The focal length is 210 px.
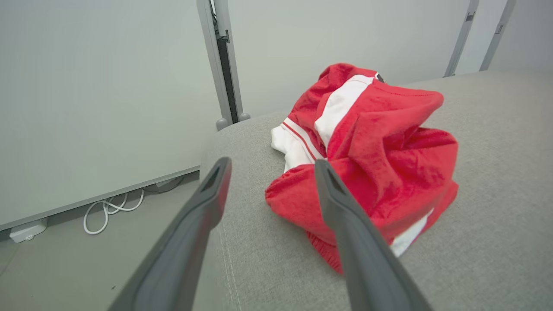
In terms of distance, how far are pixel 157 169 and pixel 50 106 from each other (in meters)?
0.320

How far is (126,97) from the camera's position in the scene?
1.861 feet

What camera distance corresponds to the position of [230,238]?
24.1 cm

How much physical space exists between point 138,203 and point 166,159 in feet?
0.664

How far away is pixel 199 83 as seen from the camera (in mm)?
625

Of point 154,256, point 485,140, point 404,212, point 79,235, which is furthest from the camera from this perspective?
point 79,235

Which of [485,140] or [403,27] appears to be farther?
[403,27]

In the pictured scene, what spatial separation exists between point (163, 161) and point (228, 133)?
1.346 feet

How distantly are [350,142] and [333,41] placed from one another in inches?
25.60

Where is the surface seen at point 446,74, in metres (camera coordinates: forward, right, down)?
(1.024, 0.869, -0.403)

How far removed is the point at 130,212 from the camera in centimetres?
71.9

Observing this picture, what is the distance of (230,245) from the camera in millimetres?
236

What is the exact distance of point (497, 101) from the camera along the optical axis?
418mm

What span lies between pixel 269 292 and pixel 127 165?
67.8 centimetres

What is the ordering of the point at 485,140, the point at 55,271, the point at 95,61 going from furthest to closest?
the point at 55,271, the point at 95,61, the point at 485,140

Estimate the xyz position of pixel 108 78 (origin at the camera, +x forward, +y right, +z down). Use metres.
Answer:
(0.527, -0.425, -0.195)

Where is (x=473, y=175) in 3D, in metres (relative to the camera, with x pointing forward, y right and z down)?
(0.254, 0.251, 0.027)

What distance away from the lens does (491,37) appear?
0.852 meters

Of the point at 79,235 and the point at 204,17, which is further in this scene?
the point at 79,235

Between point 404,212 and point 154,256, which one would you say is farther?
point 404,212

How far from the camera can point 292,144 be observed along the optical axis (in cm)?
30.1

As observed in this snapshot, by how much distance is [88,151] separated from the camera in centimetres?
59.9

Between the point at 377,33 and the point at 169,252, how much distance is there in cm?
92.6
